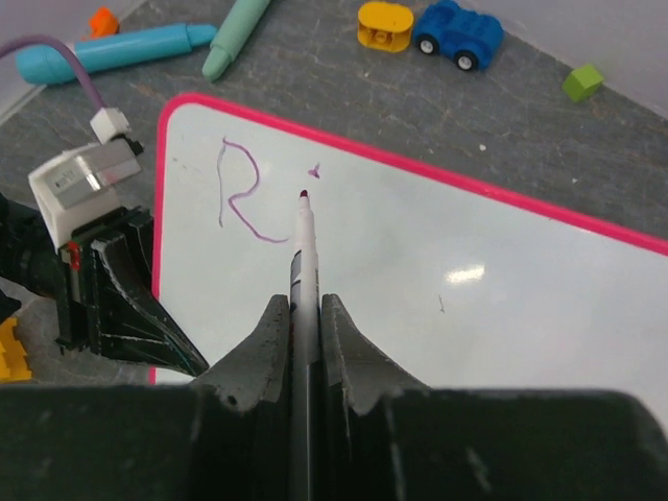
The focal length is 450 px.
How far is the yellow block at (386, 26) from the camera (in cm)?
50.1
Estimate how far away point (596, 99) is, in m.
0.49
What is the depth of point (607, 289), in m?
0.21
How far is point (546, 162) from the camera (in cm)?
47.2
